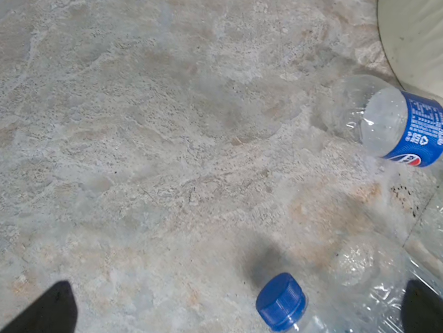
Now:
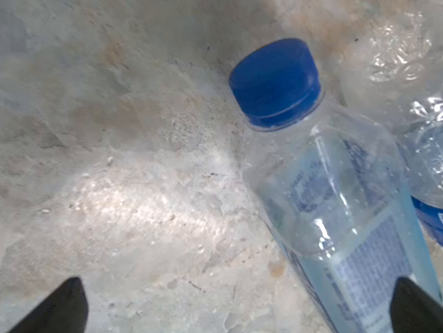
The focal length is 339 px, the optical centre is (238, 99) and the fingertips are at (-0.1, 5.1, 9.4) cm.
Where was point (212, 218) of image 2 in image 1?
out of view
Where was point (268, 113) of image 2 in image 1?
[278, 322]
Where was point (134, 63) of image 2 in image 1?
[205, 301]
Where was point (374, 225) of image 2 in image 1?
out of view
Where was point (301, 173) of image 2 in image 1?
out of view
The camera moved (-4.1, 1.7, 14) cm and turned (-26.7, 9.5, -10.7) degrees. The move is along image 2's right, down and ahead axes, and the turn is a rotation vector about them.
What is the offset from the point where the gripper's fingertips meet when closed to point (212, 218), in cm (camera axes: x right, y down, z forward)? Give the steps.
In image 1: out of view, so can't triangulate
Depth ≈ 16.6 cm
Right of the camera ≈ -1.2 cm
Down from the camera ≈ 5.4 cm
Offset = (right, down, depth) - fingertips = (-1.2, 5.4, 16.6) - (-0.1, 5.1, 9.4) = (-1.1, 0.3, 7.2) cm
Between the fingers? no
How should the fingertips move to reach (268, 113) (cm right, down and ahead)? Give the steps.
In image 1: (278, 322)
Lens distortion: small
Without the rotation = (278, 322) rotated by (26.7, -9.5, 10.7) degrees = (197, 137)
Shift in x = 197 - 268 = -71 px
Pixels from centre = 197 - 238 = -41 px
Depth = (focal length · move right - pixels from centre · move ahead) / shift = (339 · (-4.1) - (-41) · 14) / (-71) = (-1389.9 - (-574)) / (-71) = -815.9 / (-71) = 11.5 cm
Right of the camera = (x - centre x) · depth / focal length = (268 - 238) · 11.5 / 339 = 1.0 cm
Down from the camera = (y - centre y) · depth / focal length = (113 - 99) · 11.5 / 339 = 0.5 cm
Offset = (right, down, depth) - fingertips = (1.0, 0.5, 11.5) - (-0.1, 5.1, 9.4) = (1.1, -4.6, 2.1) cm
Between the fingers? no
